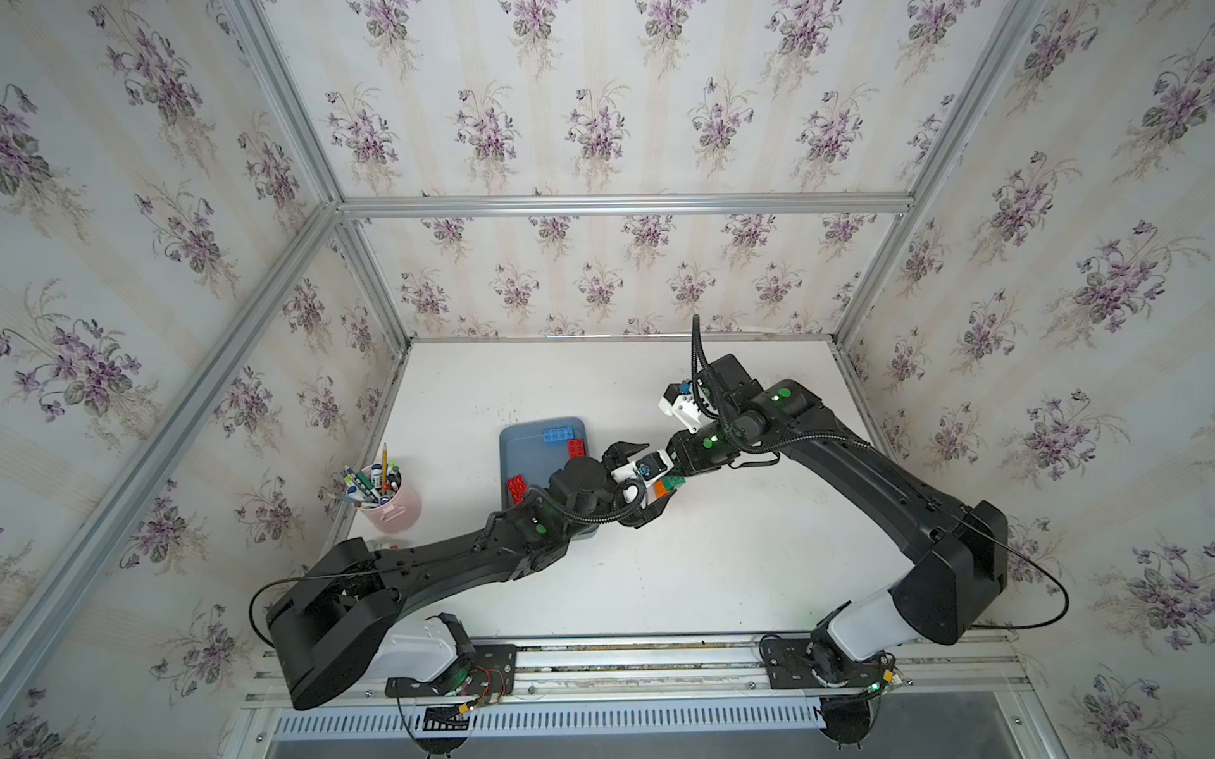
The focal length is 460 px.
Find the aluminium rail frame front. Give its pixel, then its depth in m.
(991, 661), 0.775 m
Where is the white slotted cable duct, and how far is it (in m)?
(431, 720), 0.728 m
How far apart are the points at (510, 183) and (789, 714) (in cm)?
107.9
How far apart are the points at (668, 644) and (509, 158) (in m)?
0.95
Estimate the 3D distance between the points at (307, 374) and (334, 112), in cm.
49.0
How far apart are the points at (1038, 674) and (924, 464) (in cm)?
38.3
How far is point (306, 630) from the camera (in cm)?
42.9
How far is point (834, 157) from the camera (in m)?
0.93
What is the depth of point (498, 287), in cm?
116.0
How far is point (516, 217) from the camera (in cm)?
103.5
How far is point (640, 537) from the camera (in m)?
0.90
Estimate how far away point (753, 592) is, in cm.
82.9
